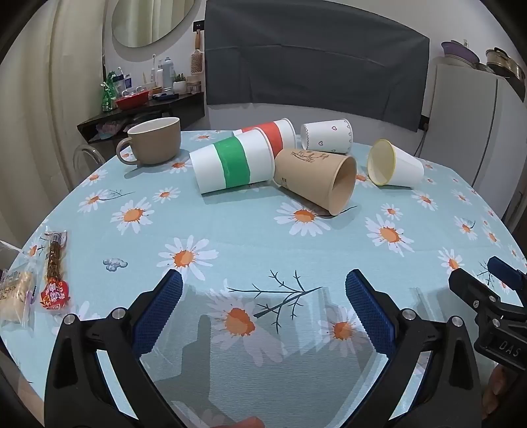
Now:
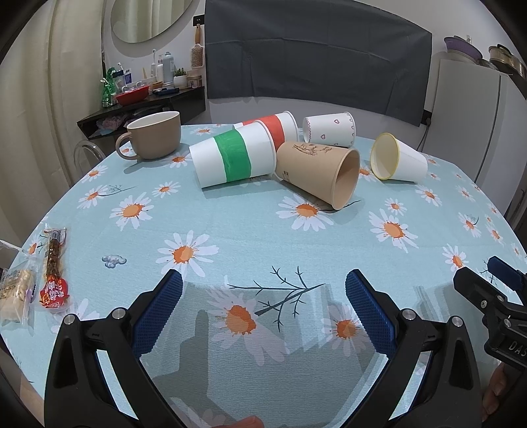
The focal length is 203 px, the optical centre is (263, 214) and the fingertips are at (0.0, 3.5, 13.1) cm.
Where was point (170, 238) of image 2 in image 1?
[170, 242]
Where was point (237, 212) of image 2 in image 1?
[236, 217]
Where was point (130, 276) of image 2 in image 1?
[131, 280]
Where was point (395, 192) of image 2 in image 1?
[392, 197]
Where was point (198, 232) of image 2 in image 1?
[198, 237]
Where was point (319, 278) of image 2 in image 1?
[316, 281]
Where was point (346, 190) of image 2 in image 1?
[343, 196]
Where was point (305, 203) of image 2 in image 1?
[303, 209]
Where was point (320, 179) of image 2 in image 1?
[318, 186]
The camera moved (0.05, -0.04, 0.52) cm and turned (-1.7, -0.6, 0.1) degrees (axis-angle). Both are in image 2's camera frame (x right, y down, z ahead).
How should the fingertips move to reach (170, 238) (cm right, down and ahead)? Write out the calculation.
In image 1: (170, 242)
Lens distortion: small
Without the rotation = (170, 242) rotated by (1.7, 0.6, -0.1) degrees = (173, 236)
Shift in x = 173 − 170 = 3 px, too small to triangulate
Estimated depth ≈ 18.1 cm
Right of the camera ≈ -9.0 cm
Down from the camera ≈ 2.3 cm
Offset = (right, down, depth) − fingertips = (-9.0, 2.3, 18.1) − (0.0, 3.5, 13.1) = (-9.0, -1.2, 5.0) cm
Between the fingers? no
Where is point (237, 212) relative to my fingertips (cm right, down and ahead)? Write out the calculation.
In image 1: (236, 217)
Lens distortion: small
Without the rotation = (236, 217) rotated by (1.7, 0.6, -0.1) degrees = (238, 211)
Shift in x = 238 − 237 = 1 px, too small to triangulate
Estimated depth ≈ 21.3 cm
Right of the camera = (x − centre x) × depth ÷ focal length = (237 − 263) × 21.3 ÷ 203 = -2.7 cm
Down from the camera = (y − centre y) × depth ÷ focal length = (212 − 214) × 21.3 ÷ 203 = -0.2 cm
Offset = (right, down, depth) − fingertips = (-2.7, -0.2, 21.3) − (0.0, 3.5, 13.1) = (-2.7, -3.7, 8.2) cm
Between the fingers? no
